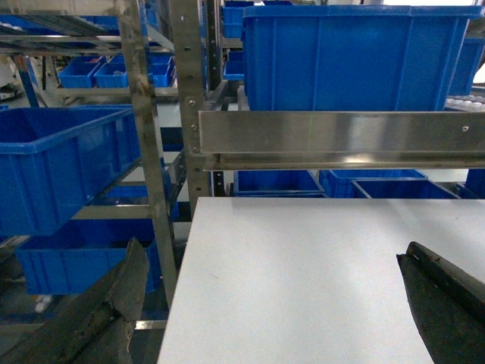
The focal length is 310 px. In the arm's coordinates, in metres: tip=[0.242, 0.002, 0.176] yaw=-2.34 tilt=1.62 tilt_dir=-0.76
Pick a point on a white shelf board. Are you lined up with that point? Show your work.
White shelf board: at (304, 273)
Where the gripper would land if it went straight down: below the image
Offset right in the image ≈ 0.069 m
Offset up in the image ≈ 0.252 m
Image right, in the arm's axes = (cos(yaw), sin(yaw)) = (cos(-2.34), sin(-2.34)) = (-0.696, -0.718)
Image up, in the arm's axes = (-sin(yaw), cos(yaw)) = (0.718, -0.696)
Move = offset right * image right + offset up * image up = 0.069 * (-0.696, -0.718) + 0.252 * (0.718, -0.696) = (0.133, -0.225) m
Target = tip + move = (0.242, 0.002) + (0.133, -0.225) = (0.375, -0.223) m
Length of the move = sqrt(0.133^2 + (-0.225)^2) = 0.261 m
Lined up (within 0.02 m)? 0.261 >= 0.02, so no
